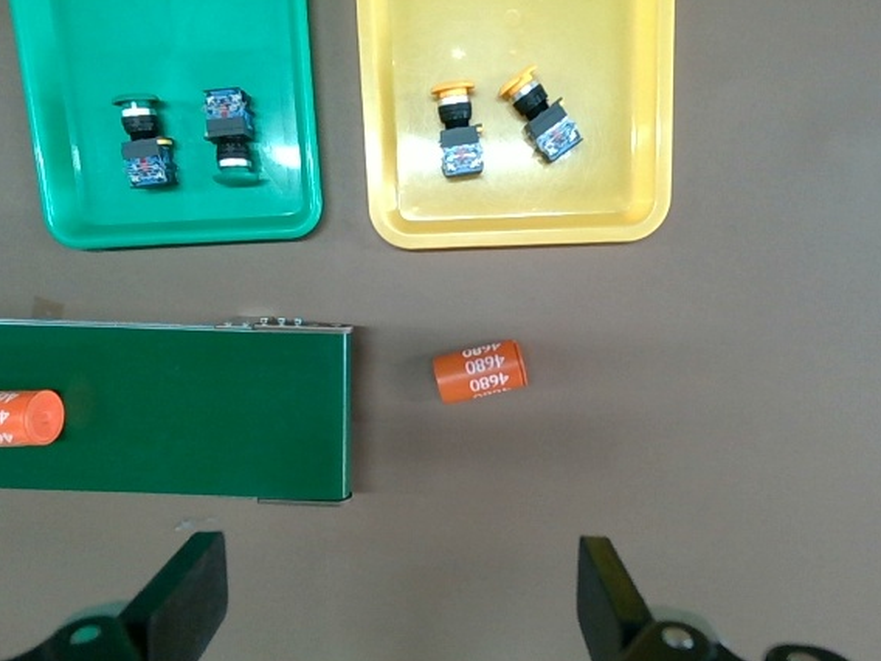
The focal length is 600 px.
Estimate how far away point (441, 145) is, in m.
0.520
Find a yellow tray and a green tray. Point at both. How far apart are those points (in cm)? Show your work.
Yellow tray: pixel (476, 19), depth ≈ 52.3 cm
Green tray: pixel (107, 27), depth ≈ 53.1 cm
Offset across the image ≈ 32.9 cm
Depth offset = 53.1 − 52.3 = 0.8 cm
Distance = √(offset across the image² + depth offset²) = √(32.9² + 0.8²) = 32.9 cm
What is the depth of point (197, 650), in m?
0.134
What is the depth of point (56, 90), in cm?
53.5
